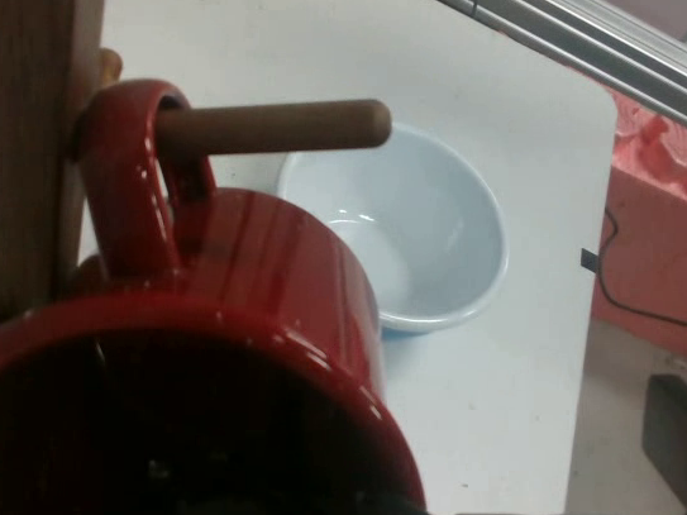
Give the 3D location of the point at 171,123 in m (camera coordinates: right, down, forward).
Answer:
(-0.033, -0.026, 0.145)

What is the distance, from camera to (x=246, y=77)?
56.0 centimetres

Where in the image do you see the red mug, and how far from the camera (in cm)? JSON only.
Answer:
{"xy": [259, 325], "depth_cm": 13.2}

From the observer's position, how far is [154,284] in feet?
0.449

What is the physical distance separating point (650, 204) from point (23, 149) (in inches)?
41.36

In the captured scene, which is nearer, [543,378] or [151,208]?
[151,208]

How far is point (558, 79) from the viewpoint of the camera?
0.679m

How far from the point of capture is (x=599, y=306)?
50.67 inches

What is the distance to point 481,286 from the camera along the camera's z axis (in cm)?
43.8

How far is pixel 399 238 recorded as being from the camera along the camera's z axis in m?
0.505

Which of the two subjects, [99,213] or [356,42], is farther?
[356,42]

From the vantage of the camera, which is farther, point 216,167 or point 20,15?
point 216,167

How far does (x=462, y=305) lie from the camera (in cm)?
42.2

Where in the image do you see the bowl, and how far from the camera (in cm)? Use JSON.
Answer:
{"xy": [429, 229], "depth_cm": 49.3}

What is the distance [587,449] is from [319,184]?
87.2cm

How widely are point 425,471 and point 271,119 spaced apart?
340mm

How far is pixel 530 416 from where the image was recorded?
0.483 meters

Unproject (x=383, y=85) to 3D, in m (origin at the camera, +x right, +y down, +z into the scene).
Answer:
(0.032, -0.137, 0.604)

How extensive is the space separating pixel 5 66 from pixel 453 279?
35.8cm
